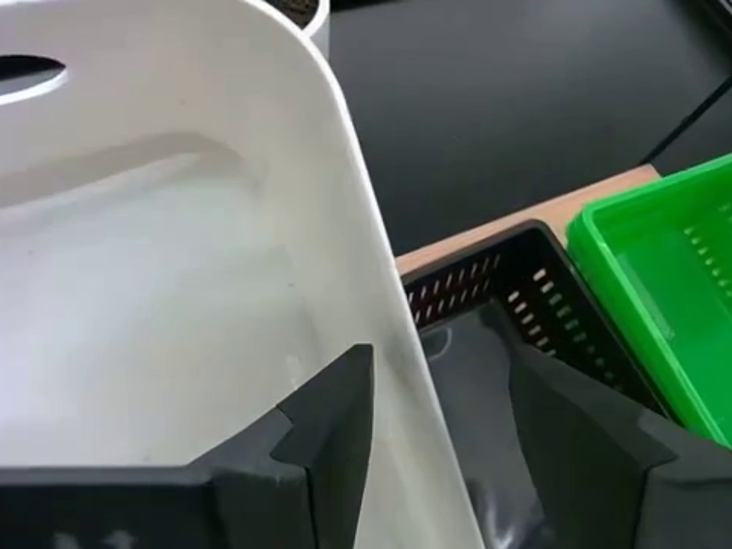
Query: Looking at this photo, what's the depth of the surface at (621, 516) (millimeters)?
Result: 61 millimeters
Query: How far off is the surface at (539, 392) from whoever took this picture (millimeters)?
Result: 86 millimeters
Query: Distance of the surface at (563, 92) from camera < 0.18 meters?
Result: no
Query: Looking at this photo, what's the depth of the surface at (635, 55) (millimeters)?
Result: 422 millimeters
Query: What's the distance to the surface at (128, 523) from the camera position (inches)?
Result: 1.5 inches
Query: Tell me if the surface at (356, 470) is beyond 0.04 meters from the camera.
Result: yes
